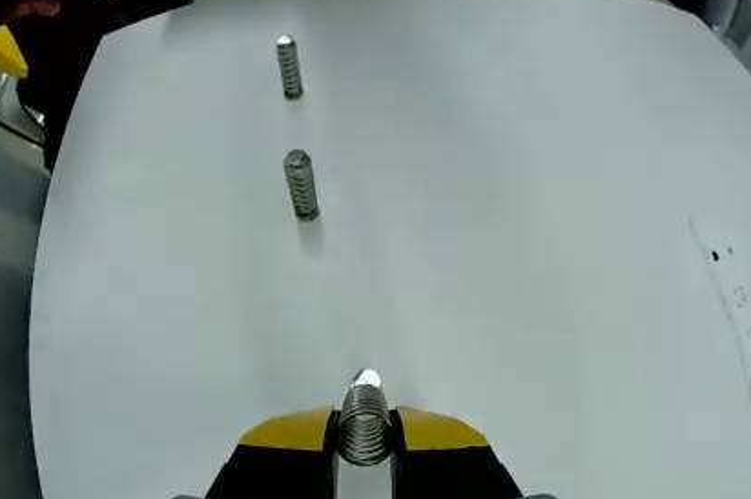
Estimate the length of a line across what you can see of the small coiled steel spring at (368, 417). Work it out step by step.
Physical span: about 1.5 cm
Edges: (339, 417), (389, 417)
Apparent span = 389 - 339 = 50 px
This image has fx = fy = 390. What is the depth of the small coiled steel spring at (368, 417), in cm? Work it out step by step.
Distance from the camera = focal length * physical span / apparent span = 390 * 1.5 / 50 = 11.7 cm
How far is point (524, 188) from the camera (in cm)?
26.6
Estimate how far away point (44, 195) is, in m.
0.277
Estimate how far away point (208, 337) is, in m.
0.217
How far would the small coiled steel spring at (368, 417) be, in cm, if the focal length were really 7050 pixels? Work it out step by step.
Distance from the camera = focal length * physical span / apparent span = 7050 * 1.5 / 50 = 211.5 cm
